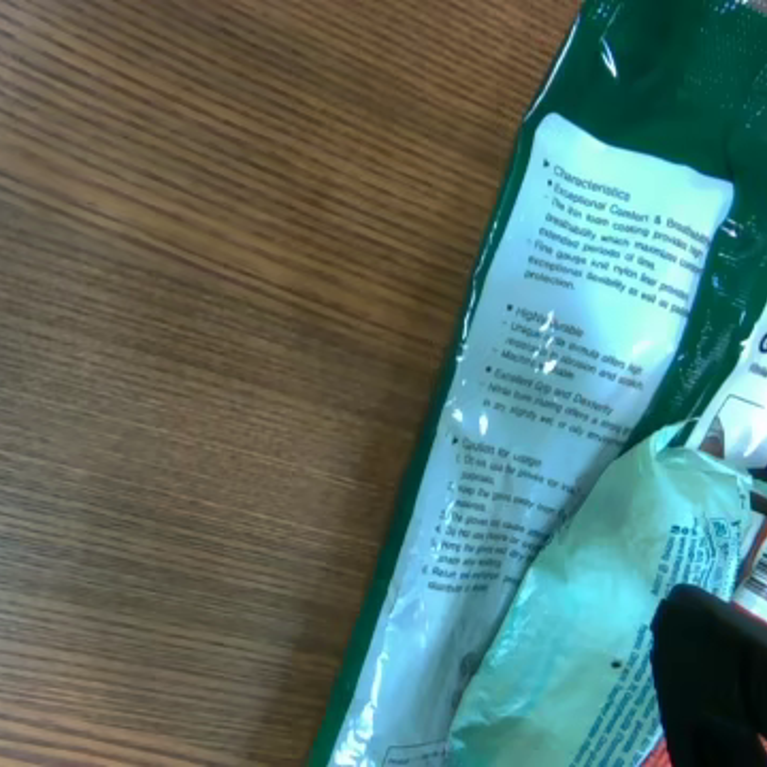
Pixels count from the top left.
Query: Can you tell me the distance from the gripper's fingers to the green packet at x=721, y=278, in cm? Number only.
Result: 14.1
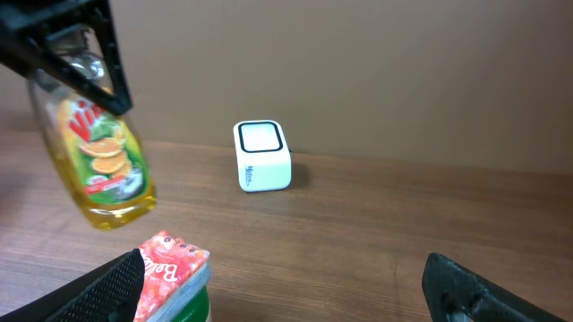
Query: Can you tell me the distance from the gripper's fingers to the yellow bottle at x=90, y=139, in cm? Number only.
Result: 17.9
